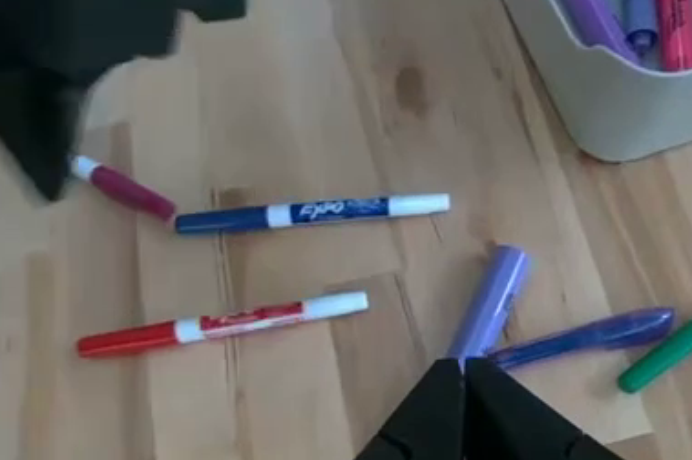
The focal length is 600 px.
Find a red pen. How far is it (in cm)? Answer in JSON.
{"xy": [221, 327], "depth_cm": 28.5}
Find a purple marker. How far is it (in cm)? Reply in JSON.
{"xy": [486, 302], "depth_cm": 27.1}
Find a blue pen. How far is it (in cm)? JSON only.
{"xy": [309, 216], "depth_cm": 29.8}
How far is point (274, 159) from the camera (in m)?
0.318
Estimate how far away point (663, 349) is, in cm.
26.9
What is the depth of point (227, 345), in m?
0.285
